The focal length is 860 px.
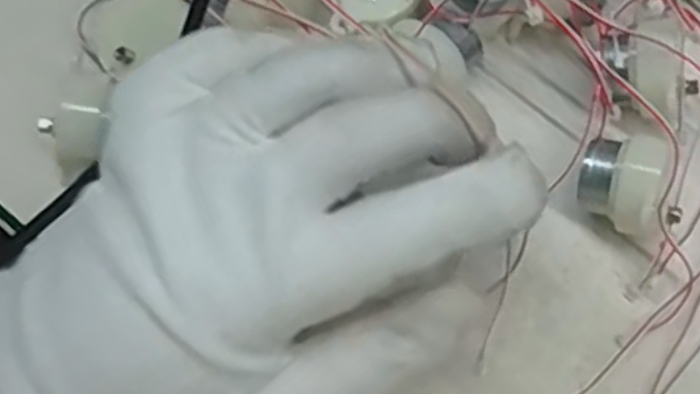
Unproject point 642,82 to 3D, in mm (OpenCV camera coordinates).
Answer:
(91, -36, 256)

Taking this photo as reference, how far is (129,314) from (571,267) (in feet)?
0.441

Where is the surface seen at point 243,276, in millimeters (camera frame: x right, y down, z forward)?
(-25, 19, 217)

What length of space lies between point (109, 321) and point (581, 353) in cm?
13.9

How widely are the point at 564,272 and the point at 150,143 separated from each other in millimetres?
133

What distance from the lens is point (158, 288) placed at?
0.735 ft

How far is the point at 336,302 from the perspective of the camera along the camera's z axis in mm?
223

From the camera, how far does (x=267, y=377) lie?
23.0cm

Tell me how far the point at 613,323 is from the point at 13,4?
23.5cm

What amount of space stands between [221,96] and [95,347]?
7.1cm

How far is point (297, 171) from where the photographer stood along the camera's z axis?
22.5 centimetres

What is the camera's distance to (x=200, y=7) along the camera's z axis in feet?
0.857

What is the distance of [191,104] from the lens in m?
0.238

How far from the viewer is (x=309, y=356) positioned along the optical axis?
231 millimetres

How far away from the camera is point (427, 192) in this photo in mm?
221

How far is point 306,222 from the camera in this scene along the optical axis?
0.221 meters

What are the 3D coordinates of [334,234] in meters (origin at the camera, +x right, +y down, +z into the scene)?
(-0.003, 0.009, 0.219)

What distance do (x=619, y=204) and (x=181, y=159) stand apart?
0.127m
